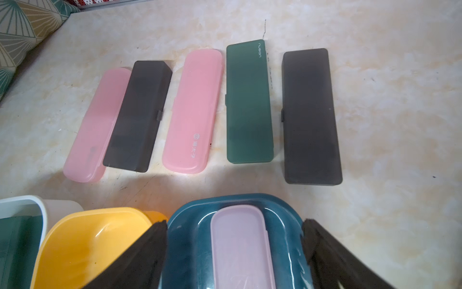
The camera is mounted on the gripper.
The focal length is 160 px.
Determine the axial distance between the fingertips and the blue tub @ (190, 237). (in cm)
9.0cm from the fingertips.

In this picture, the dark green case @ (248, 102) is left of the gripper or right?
Right!

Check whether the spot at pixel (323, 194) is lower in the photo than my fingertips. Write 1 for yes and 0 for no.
0.

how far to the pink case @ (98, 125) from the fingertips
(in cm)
36.4cm in a straight line.

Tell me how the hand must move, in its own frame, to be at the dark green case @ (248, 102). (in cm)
Go 2.1cm to the right, 2.3cm up and 20.4cm forward.

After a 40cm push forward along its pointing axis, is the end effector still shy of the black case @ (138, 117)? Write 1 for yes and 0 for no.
0

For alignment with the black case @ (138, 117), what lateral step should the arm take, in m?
Best guess: 0.178m to the left.

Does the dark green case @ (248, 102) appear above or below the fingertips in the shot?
The dark green case @ (248, 102) appears above the fingertips in the shot.

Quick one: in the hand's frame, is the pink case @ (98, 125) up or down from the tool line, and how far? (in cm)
The up/down offset of the pink case @ (98, 125) from the tool axis, in the gripper frame, is 2.8cm down.

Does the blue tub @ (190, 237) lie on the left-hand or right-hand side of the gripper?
The blue tub @ (190, 237)? left.

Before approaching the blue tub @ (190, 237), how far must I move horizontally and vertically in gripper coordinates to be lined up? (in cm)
The in-plane displacement from the gripper axis to the blue tub @ (190, 237) amounts to 6.5cm to the left and 13.1cm down.

